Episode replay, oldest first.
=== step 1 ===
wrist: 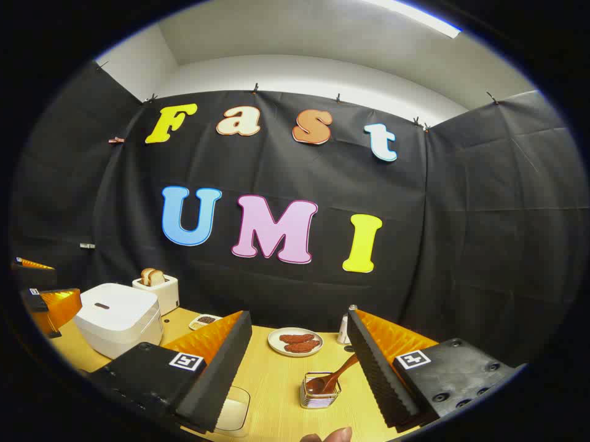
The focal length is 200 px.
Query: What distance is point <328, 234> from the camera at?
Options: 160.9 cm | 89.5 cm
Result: 89.5 cm
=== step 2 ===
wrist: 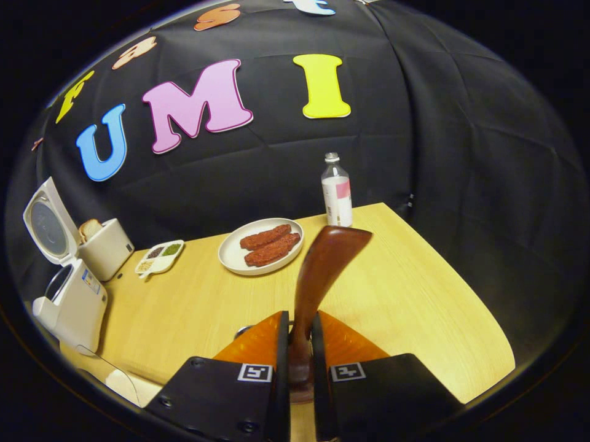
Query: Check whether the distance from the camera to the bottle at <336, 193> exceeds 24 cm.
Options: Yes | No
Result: Yes
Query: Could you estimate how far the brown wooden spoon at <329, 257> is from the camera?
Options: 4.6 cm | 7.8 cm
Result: 7.8 cm
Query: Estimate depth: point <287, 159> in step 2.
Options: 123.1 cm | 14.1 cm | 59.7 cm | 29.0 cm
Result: 59.7 cm
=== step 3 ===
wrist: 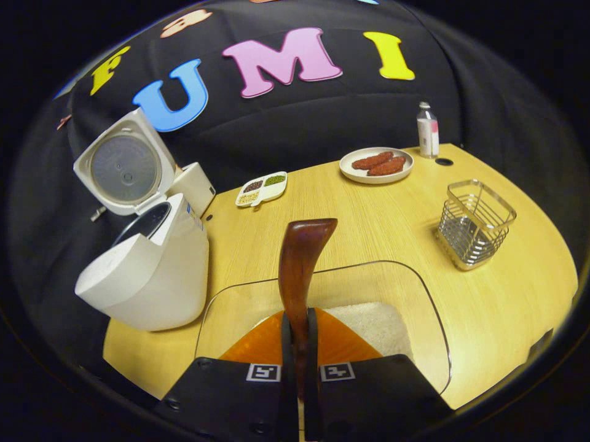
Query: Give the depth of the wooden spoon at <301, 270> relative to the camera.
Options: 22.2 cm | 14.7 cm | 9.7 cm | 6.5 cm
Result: 9.7 cm
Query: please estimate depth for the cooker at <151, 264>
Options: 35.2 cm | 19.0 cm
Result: 19.0 cm
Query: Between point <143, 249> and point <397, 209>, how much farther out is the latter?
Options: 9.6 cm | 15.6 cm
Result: 15.6 cm
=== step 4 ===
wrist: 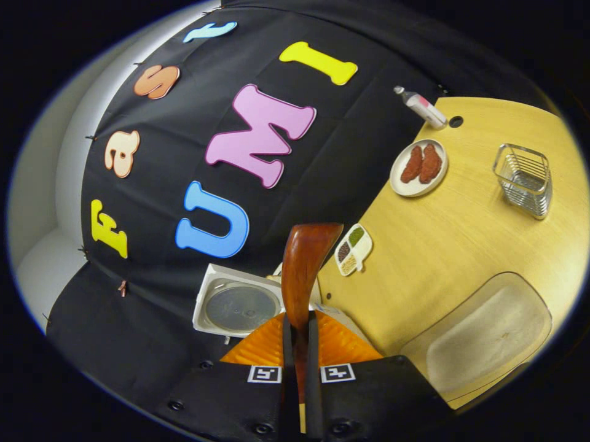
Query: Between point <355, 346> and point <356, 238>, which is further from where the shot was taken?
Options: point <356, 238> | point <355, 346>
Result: point <356, 238>
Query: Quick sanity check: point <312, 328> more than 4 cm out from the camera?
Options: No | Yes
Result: Yes
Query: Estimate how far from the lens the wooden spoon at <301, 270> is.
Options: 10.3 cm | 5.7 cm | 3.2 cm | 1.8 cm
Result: 10.3 cm
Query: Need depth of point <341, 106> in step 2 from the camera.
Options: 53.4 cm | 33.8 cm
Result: 53.4 cm
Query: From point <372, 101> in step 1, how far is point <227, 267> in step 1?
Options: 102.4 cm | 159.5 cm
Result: 159.5 cm
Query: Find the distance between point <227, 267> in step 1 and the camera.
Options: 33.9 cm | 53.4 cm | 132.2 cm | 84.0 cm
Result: 84.0 cm
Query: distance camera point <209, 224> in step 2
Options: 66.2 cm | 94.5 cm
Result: 66.2 cm
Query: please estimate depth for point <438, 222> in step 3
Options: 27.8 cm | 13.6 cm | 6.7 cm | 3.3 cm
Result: 27.8 cm
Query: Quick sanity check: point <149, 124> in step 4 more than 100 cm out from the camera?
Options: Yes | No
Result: No
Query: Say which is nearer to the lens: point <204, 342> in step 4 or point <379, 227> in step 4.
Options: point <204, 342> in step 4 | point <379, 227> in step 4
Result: point <379, 227> in step 4
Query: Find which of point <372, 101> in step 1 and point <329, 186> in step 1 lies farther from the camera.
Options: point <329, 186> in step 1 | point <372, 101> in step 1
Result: point <372, 101> in step 1
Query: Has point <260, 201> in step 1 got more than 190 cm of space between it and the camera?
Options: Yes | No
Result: No
